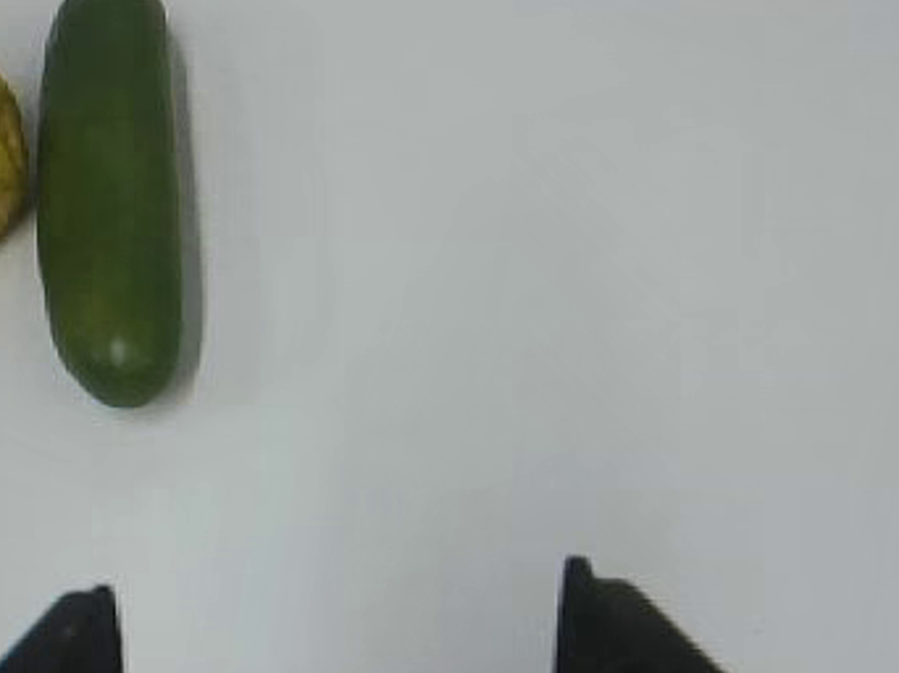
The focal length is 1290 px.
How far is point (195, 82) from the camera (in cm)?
47.4
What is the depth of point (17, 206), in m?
0.419
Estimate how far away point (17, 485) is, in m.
0.381
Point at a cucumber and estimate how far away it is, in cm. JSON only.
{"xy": [109, 190], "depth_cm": 39.0}
